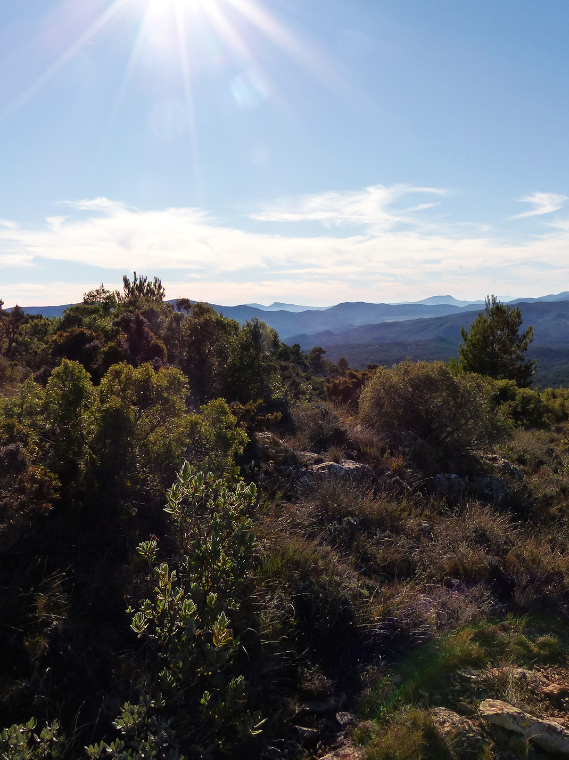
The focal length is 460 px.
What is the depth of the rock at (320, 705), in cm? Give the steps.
Edge pixels: (297, 709), (342, 702)
True size ≈ 29.7 cm
Size in the image = √((342 - 297)² + (709 - 702)²) = 46 px
Depth = focal length × true size / size in the image = 460 × 29.7 / 46 = 297.0 cm
